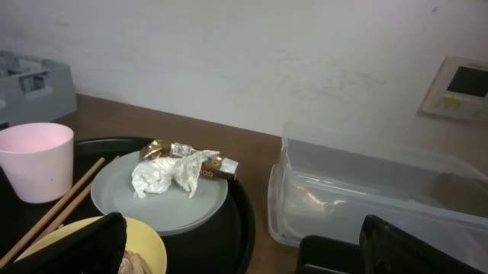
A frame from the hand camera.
If someone blew on the pink cup from the side facing away from the middle of the photo, which way would it drift in the image, left or right?
(A) right (B) left
=> (A)
Would telling the robot to swing its gripper rightward in the camera frame send it away from it or toward it, with respect to the pink cup?
(A) toward it (B) away from it
=> (B)
